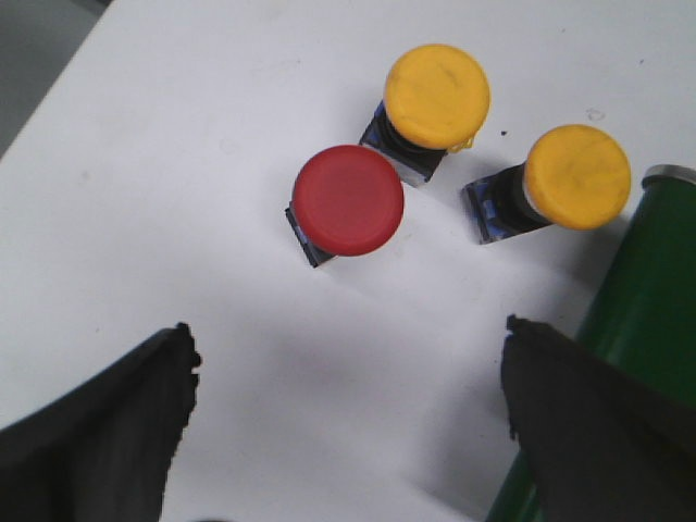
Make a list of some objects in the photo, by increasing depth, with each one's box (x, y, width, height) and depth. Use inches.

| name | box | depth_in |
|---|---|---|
| red button | [291, 145, 112, 111] | 7.1 |
| yellow button | [524, 125, 107, 104] | 7.4 |
| yellow button | [384, 45, 106, 106] | 7.4 |
| dark green cylinder | [486, 165, 210, 357] | 7.5 |

